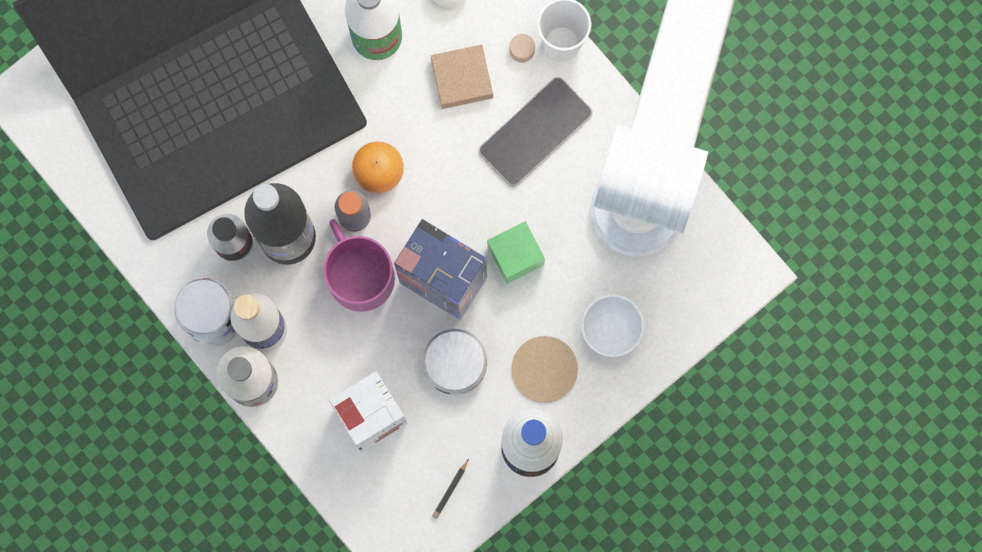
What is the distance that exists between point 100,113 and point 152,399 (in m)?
0.891

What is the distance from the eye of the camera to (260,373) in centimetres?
291.6

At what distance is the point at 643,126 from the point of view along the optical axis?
252.3 cm

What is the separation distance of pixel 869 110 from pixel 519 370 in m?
1.159

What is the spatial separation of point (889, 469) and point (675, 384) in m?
0.385

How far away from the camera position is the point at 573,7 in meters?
3.036

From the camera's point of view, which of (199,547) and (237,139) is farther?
(199,547)

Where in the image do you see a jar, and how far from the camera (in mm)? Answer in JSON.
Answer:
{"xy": [205, 312], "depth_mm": 2947}

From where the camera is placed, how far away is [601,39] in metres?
3.964

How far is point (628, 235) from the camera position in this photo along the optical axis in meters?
3.044

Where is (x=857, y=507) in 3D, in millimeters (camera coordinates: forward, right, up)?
(3845, 612, -387)

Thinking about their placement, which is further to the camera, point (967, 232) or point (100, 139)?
point (967, 232)

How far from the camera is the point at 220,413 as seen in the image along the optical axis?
12.698ft

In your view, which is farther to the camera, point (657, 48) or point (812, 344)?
point (812, 344)

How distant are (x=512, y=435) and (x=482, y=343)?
0.856 ft

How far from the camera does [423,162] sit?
309.5 centimetres

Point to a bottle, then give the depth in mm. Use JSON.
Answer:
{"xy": [280, 223], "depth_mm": 2859}

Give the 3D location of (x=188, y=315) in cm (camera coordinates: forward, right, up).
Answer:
(294.7, -38.8, -5.1)

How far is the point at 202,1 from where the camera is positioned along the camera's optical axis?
306.8 cm
